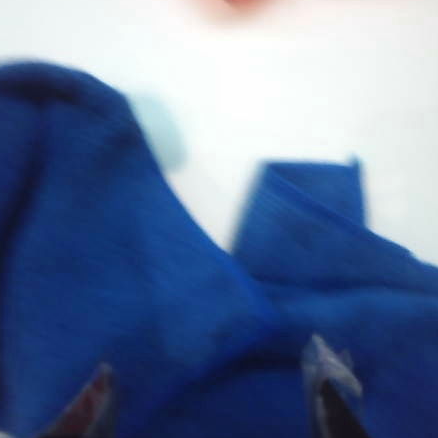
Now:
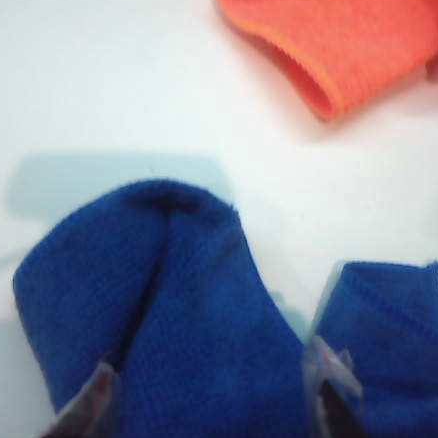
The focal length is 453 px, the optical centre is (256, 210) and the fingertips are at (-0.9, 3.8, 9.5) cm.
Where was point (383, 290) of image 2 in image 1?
[303, 187]
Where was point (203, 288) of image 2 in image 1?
[93, 187]
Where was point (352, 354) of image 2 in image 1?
[271, 253]
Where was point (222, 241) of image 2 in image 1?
[113, 135]
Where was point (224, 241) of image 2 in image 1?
[114, 134]
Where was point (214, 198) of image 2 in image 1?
[98, 83]
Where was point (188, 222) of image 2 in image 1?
[68, 112]
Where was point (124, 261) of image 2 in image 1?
out of view
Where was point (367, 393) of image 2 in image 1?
[288, 290]
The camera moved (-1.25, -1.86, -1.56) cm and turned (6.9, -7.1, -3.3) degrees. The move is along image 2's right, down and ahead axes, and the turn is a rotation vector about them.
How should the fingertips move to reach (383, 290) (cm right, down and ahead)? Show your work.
Same point in image 1: (303, 187)
Lens distortion: small
Without the rotation = (303, 187) rotated by (-6.9, 7.1, 3.3) degrees = (361, 246)
Shift in y = 246 - 290 = -44 px
Pixels from centre = 246 - 210 = 36 px
Depth = (focal length × move down - pixels from centre × move ahead) / shift = (453 × (-1.86) - 36 × (-1.56)) / (-44) = (-842.58 - (-56.16)) / (-44) = -786.42 / (-44) = 17.9 cm
Right of the camera = (x - centre x) × depth / focal length = (383 - 256) × 17.9 / 453 = 5.0 cm
Down from the camera = (y - centre y) × depth / focal length = (290 - 210) × 17.9 / 453 = 3.2 cm
Offset = (right, down, depth) - fingertips = (5.0, 3.2, 17.9) - (-0.9, 3.8, 9.5) = (5.9, -0.6, 8.4) cm
If I closed now, would that point be between the fingertips? no
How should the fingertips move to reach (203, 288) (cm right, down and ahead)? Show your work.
Same point in image 1: (93, 187)
Lens distortion: small
Without the rotation = (93, 187) rotated by (-6.9, 7.1, 3.3) degrees = (154, 234)
Shift in y = 234 - 288 = -54 px
Pixels from centre = 234 - 210 = 24 px
Depth = (focal length × move down - pixels from centre × move ahead) / shift = (453 × (-1.86) - 24 × (-1.56)) / (-54) = (-842.58 - (-37.44)) / (-54) = -805.14 / (-54) = 14.9 cm
Right of the camera = (x - centre x) × depth / focal length = (203 - 256) × 14.9 / 453 = -1.7 cm
Down from the camera = (y - centre y) × depth / focal length = (288 - 210) × 14.9 / 453 = 2.6 cm
Offset = (right, down, depth) - fingertips = (-1.7, 2.6, 14.9) - (-0.9, 3.8, 9.5) = (-0.8, -1.2, 5.4) cm
If I closed now, would that point be between the fingertips? no
